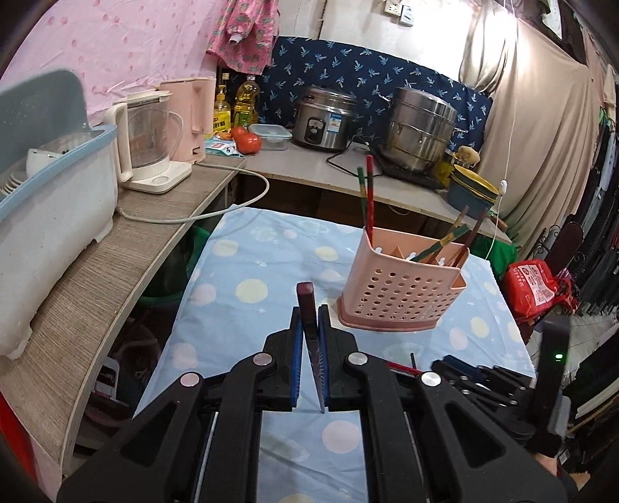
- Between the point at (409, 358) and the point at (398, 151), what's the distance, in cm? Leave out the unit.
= 76.6
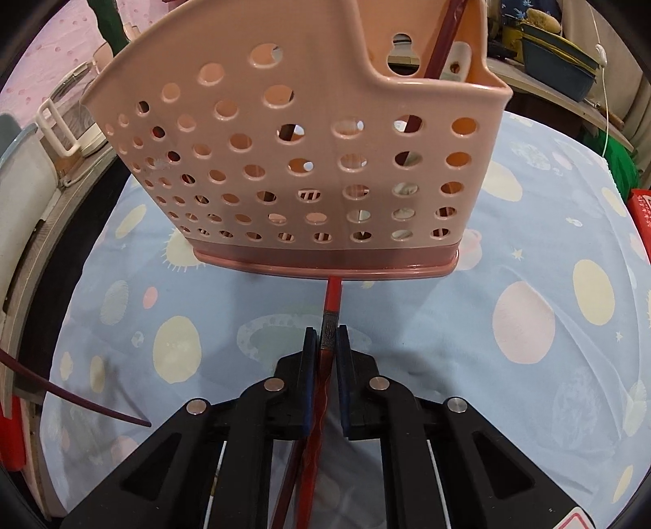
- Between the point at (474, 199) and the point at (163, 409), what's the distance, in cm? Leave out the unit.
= 20.8
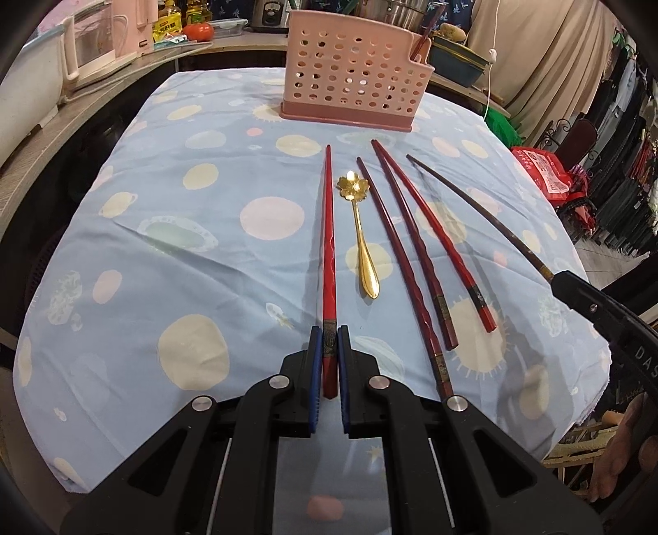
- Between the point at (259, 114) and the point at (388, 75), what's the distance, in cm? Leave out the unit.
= 17.0
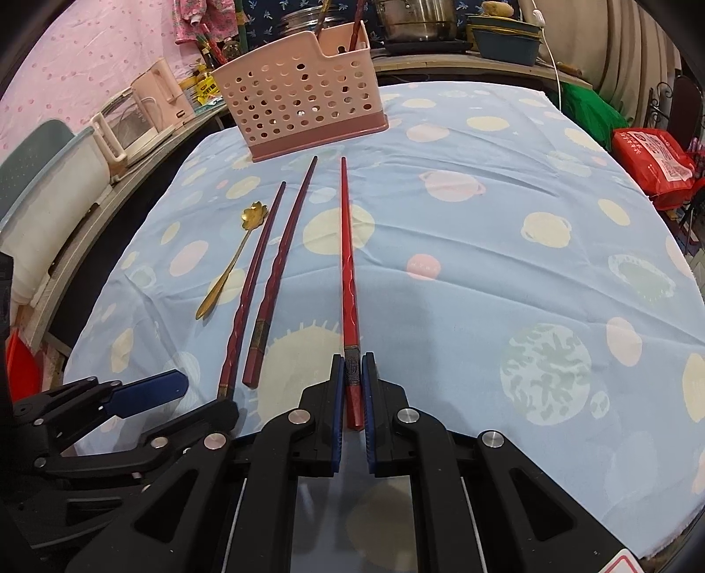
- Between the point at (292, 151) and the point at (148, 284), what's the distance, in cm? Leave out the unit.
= 22.9
